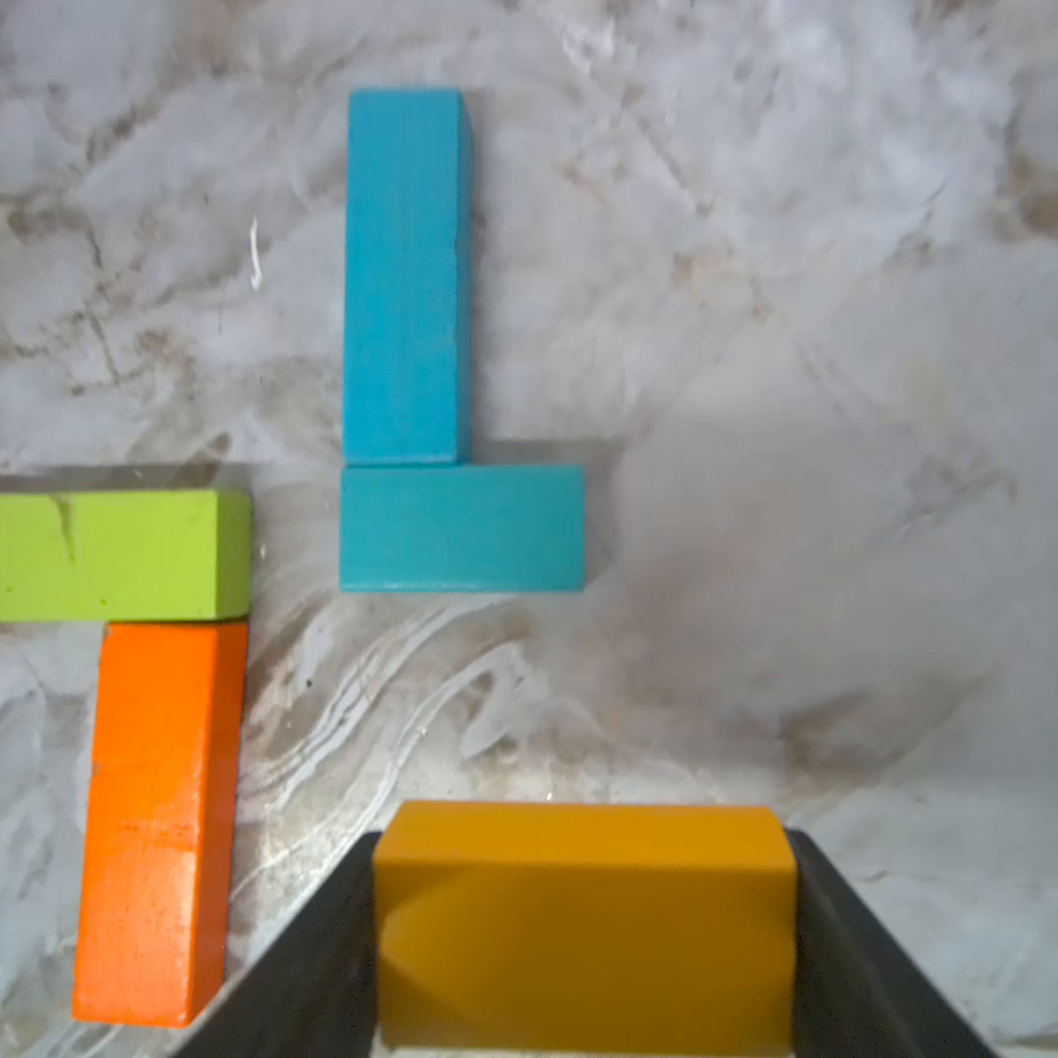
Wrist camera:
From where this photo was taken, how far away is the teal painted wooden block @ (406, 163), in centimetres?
About 14.9 cm.
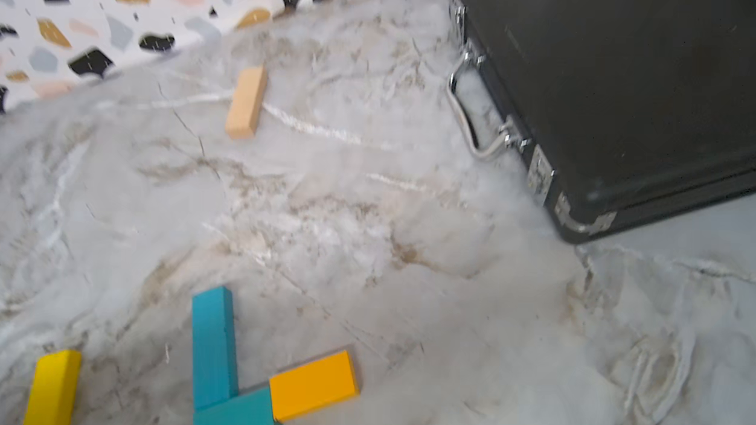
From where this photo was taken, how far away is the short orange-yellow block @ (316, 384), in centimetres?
About 28.7 cm.
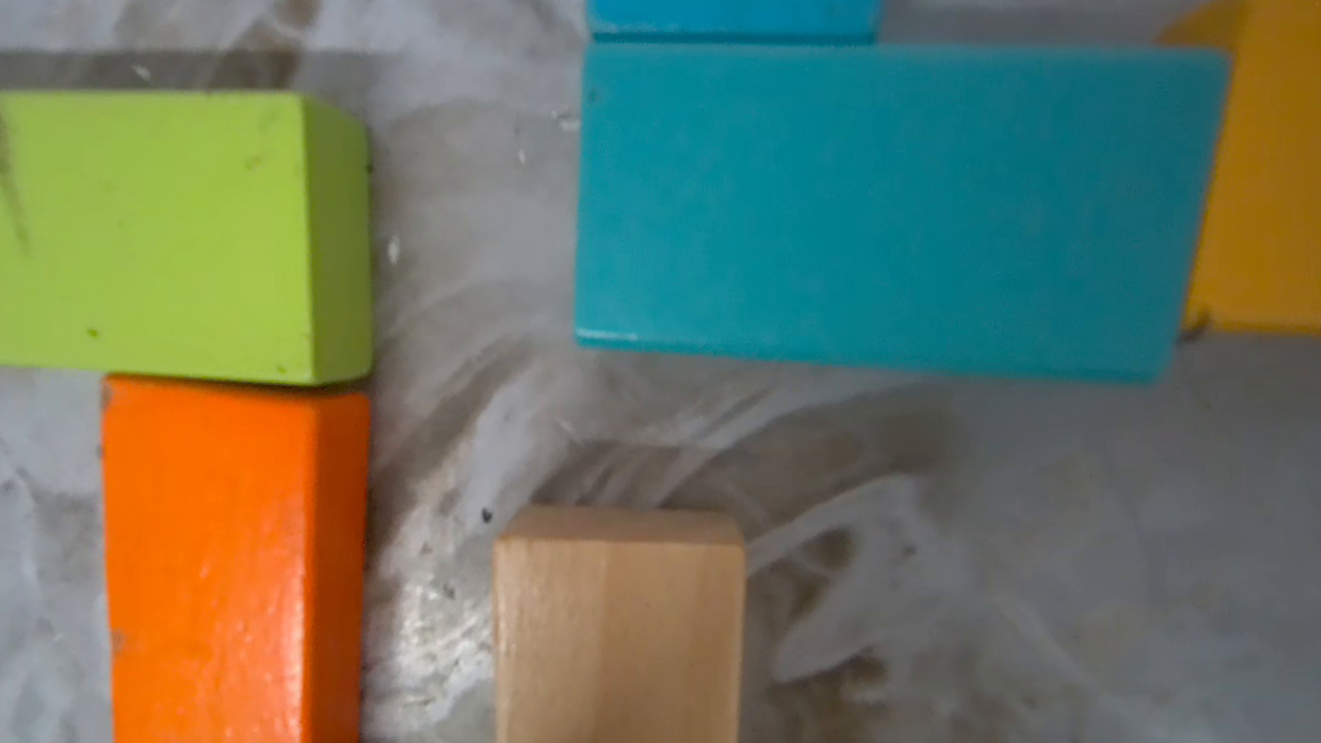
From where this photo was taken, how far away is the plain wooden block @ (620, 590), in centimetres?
About 7.8 cm.
